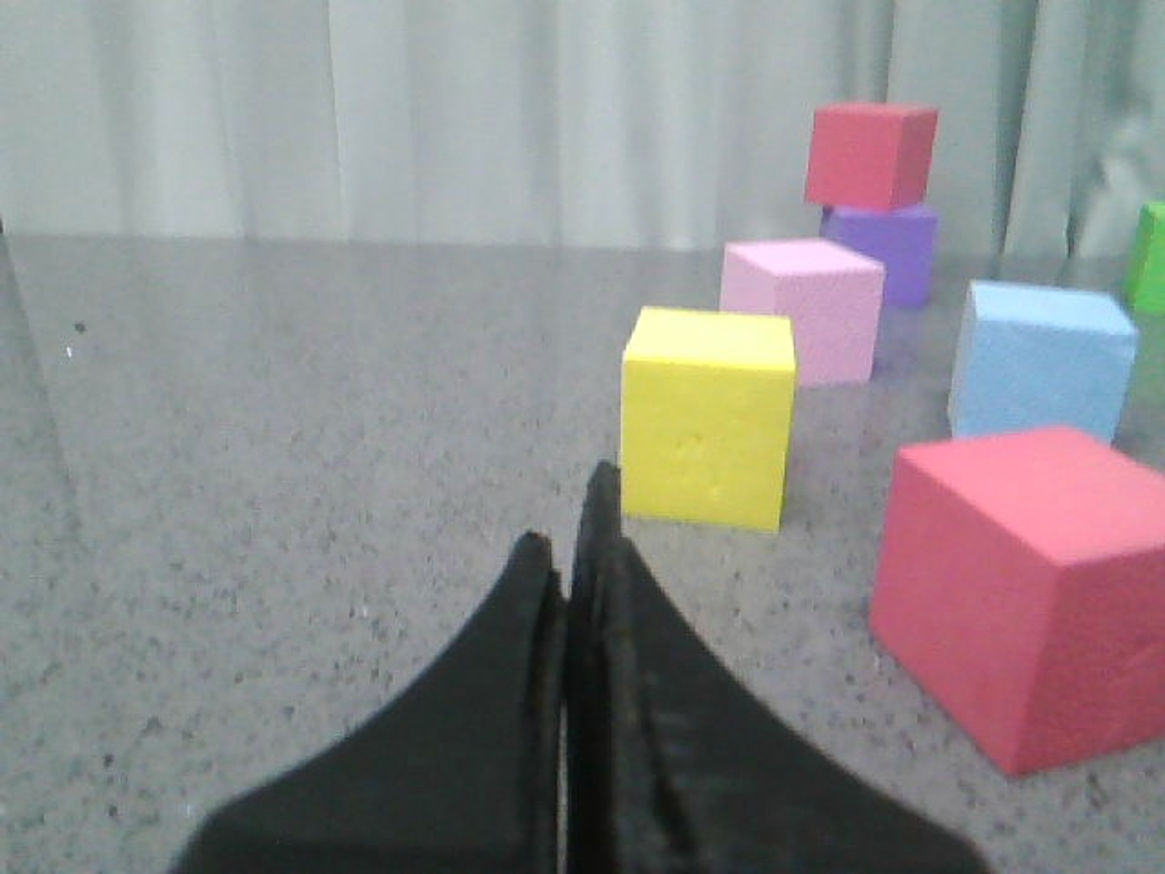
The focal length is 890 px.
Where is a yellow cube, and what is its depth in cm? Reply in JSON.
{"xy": [710, 377], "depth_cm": 31.0}
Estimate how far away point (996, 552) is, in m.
0.216
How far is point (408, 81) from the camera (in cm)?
71.7
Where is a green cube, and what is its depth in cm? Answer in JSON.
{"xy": [1138, 290], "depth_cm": 60.1}
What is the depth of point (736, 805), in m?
0.062
